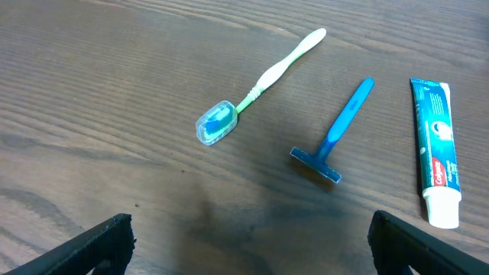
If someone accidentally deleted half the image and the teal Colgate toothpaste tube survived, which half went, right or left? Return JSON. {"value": "left"}
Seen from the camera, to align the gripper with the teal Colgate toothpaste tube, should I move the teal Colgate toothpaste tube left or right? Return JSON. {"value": "left"}
